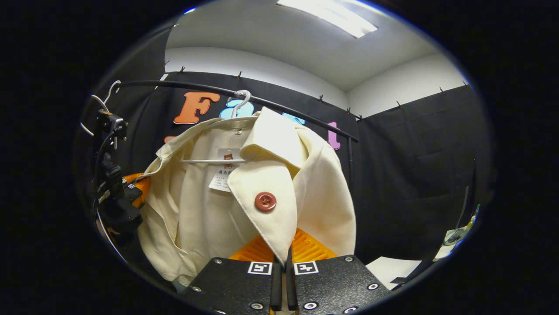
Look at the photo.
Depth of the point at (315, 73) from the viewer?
242.2 centimetres
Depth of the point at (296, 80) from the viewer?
228.5 centimetres
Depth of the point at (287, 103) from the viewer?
109.0 centimetres
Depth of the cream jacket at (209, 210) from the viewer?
23.3 centimetres
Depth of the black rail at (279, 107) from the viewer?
34.4 centimetres
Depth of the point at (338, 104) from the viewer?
263.8 centimetres
